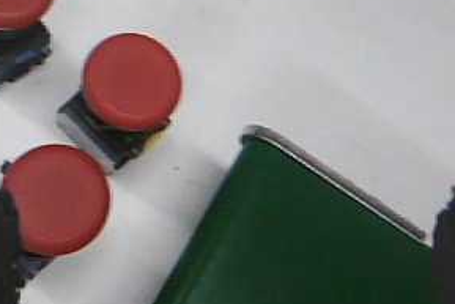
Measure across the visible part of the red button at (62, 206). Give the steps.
True size ≈ 3.8 cm
Edge pixels: (42, 147), (77, 250)
Size in pixels = √((77 − 42)² + (250 − 147)²) = 109 px
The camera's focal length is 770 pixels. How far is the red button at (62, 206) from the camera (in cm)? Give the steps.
Depth = focal length × true size / size in pixels = 770 × 3.8 / 109 = 26.8 cm
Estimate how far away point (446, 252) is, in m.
0.12
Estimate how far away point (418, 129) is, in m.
0.40
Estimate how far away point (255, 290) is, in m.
0.28
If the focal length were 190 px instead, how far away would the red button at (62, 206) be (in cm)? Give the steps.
Depth = focal length × true size / size in pixels = 190 × 3.8 / 109 = 6.6 cm
